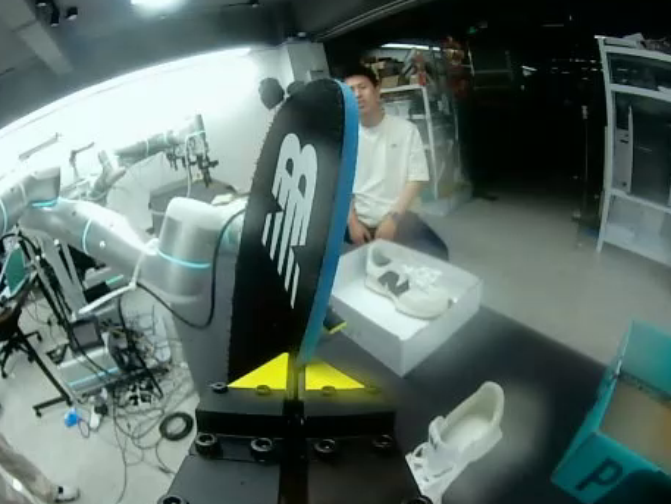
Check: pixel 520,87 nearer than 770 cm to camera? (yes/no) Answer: yes
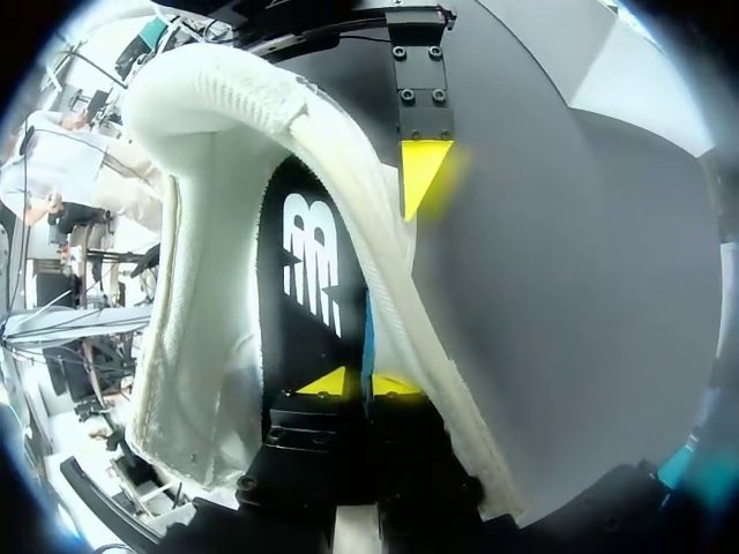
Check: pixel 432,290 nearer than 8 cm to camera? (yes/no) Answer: no
